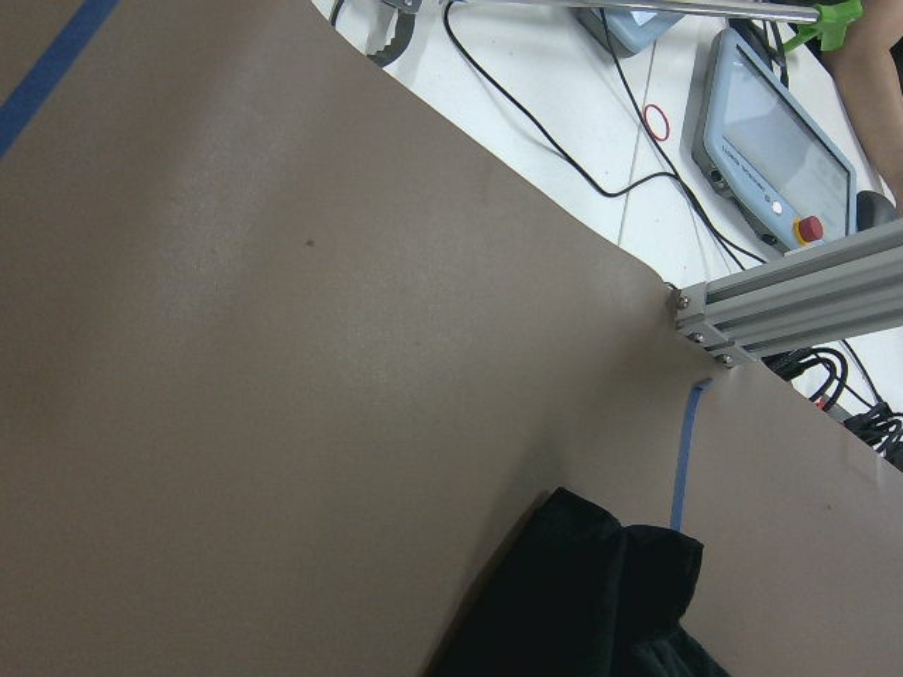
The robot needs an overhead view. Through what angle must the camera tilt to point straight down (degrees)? 38°.
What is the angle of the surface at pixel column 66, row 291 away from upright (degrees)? 90°.
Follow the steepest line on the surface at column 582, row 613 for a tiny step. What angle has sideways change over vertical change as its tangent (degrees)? 22°.
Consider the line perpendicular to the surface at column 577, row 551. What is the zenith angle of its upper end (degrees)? 74°.
